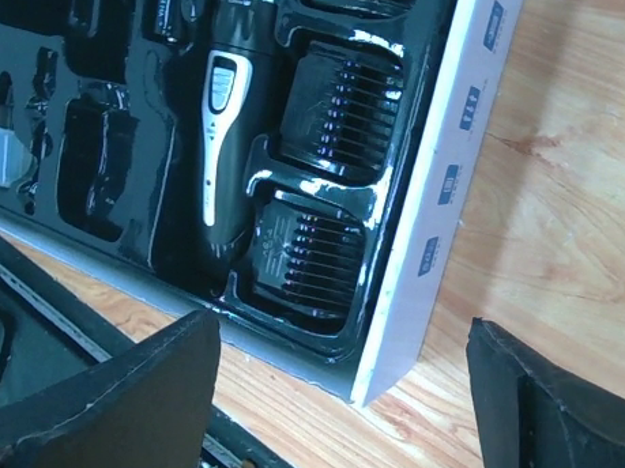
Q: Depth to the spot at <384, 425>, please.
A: 0.280 metres
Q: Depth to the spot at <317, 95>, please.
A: 0.232 metres
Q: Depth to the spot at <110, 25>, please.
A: 0.282 metres
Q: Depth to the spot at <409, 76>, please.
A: 0.203 metres
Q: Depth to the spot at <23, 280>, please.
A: 0.428 metres
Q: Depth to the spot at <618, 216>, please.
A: 0.218 metres
